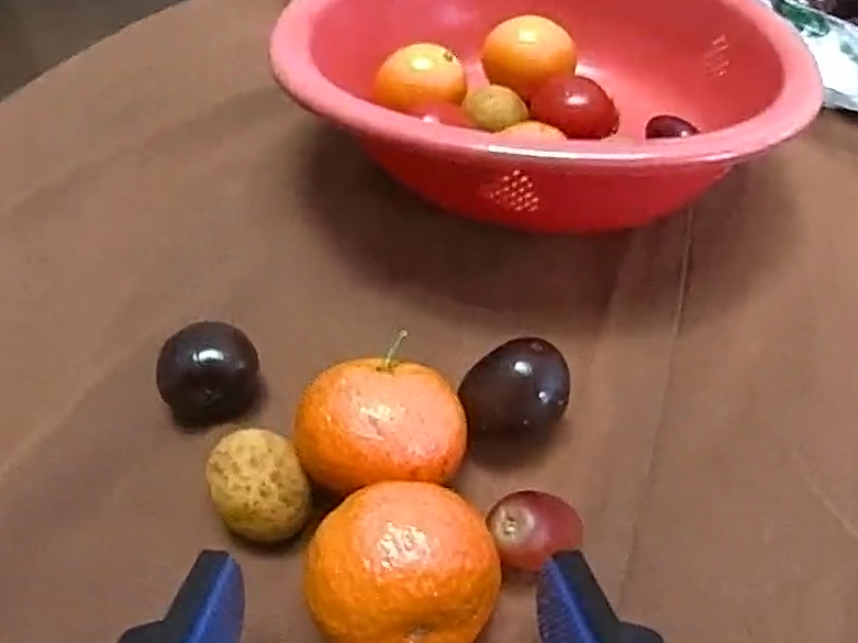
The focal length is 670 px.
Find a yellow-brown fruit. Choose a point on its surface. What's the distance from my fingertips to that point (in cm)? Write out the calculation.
Where the fingertips would meet: pixel (391, 581), depth ≈ 12.9 cm
Yellow-brown fruit: pixel (258, 487), depth ≈ 15.0 cm
Forward = object depth − fingertip depth = 15.0 − 12.9 = 2.1 cm
Right of the fingertips ≈ -3.0 cm
Down from the fingertips ≈ -1.6 cm
Total distance = √(forward² + right² + down²) = √(2.1² + (-3.0)² + (-1.6)²) = 4.0 cm
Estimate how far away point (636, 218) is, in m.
0.196
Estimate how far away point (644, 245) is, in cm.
20.9
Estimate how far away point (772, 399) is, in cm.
17.0
